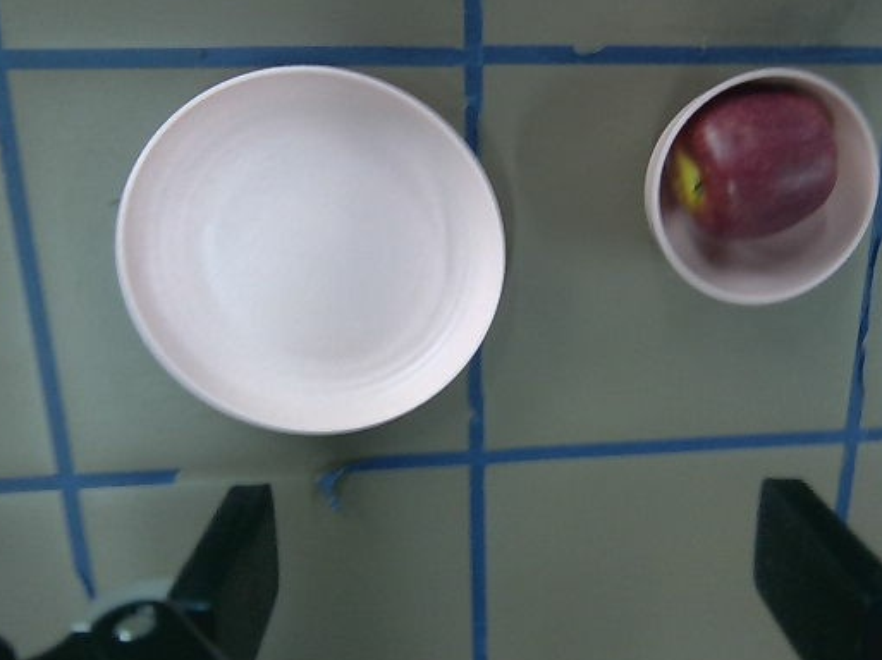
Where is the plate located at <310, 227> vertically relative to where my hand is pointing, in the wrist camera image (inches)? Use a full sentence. The end-effector-frame vertical offset from the gripper line to the plate located at <310, 227> comes out to 1.0 in up.
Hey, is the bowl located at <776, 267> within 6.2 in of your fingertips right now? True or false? False.
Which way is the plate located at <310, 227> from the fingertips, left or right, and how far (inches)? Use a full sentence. The lateral shift required before the jaws line up with the plate located at <310, 227> is 3.8 in to the left.
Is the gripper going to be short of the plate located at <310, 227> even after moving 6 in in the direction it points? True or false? True.
